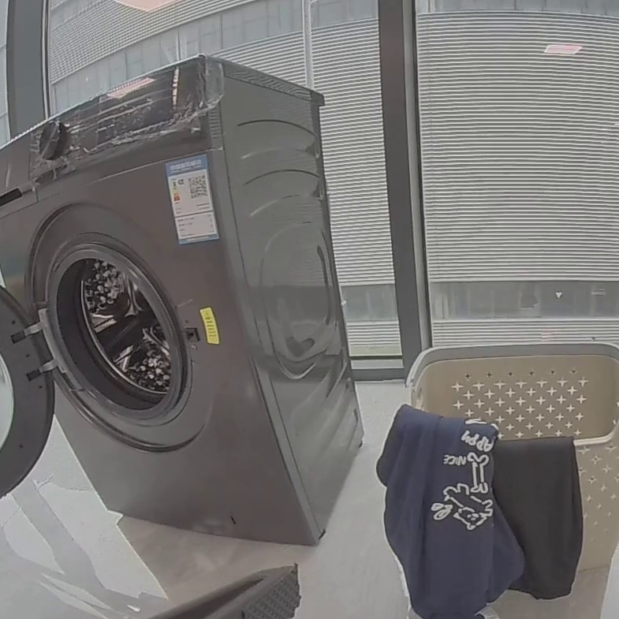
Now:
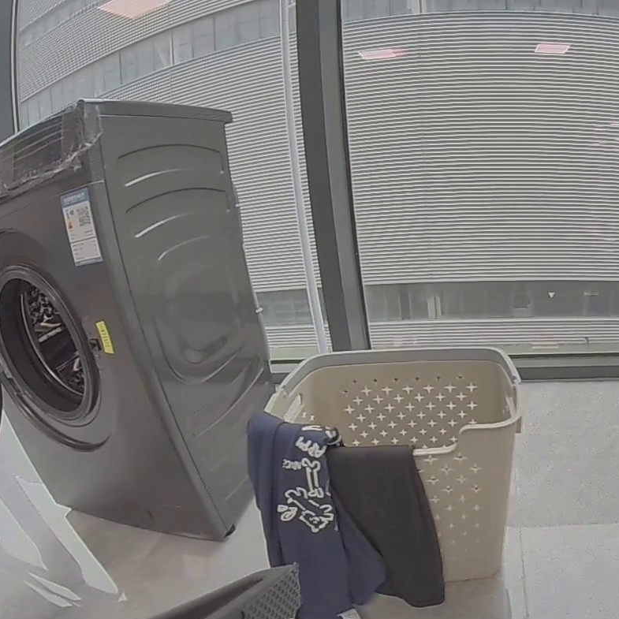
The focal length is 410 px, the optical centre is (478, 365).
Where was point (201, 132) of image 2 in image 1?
[300, 111]
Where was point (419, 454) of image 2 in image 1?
[577, 445]
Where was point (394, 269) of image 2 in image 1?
[461, 265]
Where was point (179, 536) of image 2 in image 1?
[264, 542]
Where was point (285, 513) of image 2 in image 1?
[439, 512]
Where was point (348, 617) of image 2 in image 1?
[487, 615]
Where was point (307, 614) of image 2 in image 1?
[442, 614]
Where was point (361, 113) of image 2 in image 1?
[435, 107]
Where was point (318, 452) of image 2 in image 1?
[486, 446]
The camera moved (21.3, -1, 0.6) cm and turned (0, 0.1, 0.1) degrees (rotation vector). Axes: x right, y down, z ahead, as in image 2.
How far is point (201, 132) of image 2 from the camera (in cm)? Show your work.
Match in image 1: (300, 111)
Lens distortion: too large to triangulate
Depth ~ 63.8 cm
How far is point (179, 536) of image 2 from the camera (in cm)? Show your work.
Match in image 1: (264, 542)
Lens distortion: too large to triangulate
Depth ~ 74.5 cm
